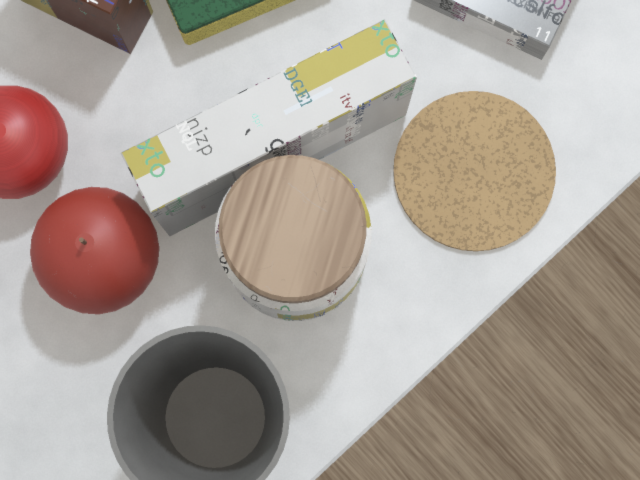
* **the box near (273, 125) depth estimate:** 67.5 cm.
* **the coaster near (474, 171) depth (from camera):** 75.7 cm.
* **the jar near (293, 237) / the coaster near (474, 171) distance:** 14.7 cm.
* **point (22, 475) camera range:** 73.6 cm.
